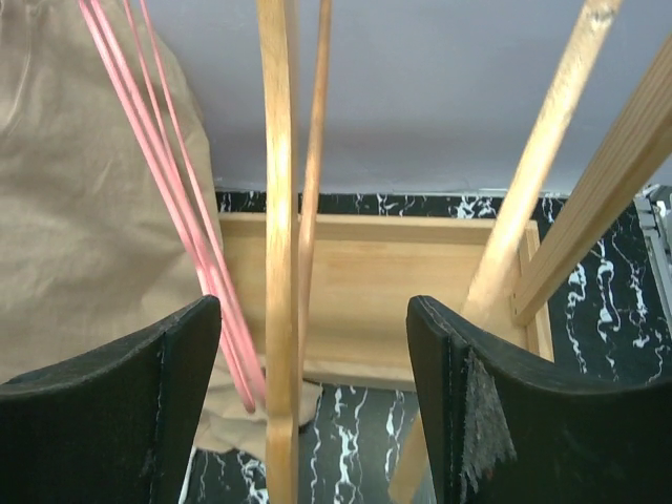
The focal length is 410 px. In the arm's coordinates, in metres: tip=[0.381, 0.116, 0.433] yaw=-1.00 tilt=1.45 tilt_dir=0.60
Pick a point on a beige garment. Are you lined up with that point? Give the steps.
Beige garment: pixel (97, 267)
Going straight down, the gripper lands at: (382, 453)
Error right in the picture: about -0.258 m
Error up in the picture: about 0.146 m
Picture right, in the arm's axes = (cos(yaw), sin(yaw)) = (cos(-1.00), sin(-1.00)) = (0.540, -0.841)
Picture up, in the arm's axes = (-sin(yaw), cos(yaw)) = (0.841, 0.540)
Move = error right * picture right + error up * picture up = -0.258 * (0.540, -0.841) + 0.146 * (0.841, 0.540) = (-0.017, 0.296) m
Goal = tip + move = (0.381, 0.116) + (-0.017, 0.296) = (0.364, 0.412) m
Length of the move = sqrt((-0.017)^2 + 0.296^2) = 0.296 m
Lined up (within 0.02 m)? 0.296 >= 0.02, so no
